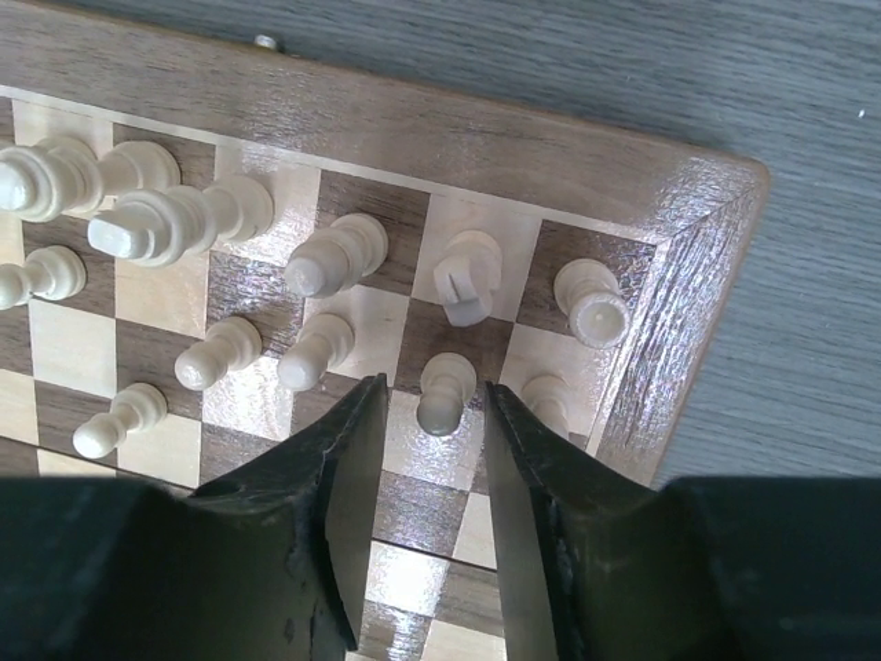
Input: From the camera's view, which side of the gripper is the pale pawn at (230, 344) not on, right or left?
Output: Right
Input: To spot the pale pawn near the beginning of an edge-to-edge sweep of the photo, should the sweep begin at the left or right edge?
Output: Left
